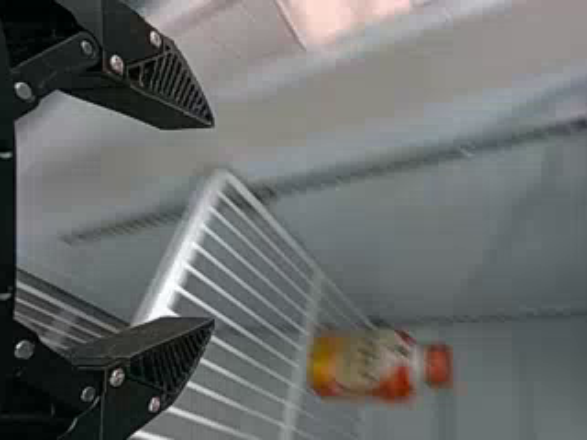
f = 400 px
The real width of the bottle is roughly 57 mm.
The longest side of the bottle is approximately 128 mm.
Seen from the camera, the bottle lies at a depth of 349 mm.
